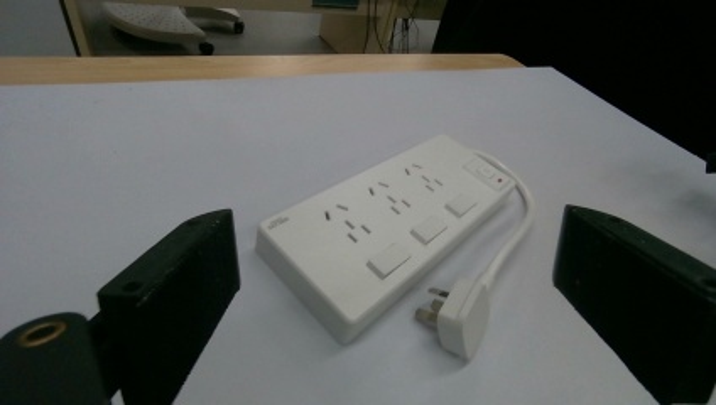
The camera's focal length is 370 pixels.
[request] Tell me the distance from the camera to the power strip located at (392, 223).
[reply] 25.1 centimeters
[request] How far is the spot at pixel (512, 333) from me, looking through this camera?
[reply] 23.9 centimeters
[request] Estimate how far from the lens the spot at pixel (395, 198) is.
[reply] 27.2 centimeters
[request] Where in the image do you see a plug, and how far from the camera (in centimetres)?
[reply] (456, 313), 20.2 centimeters
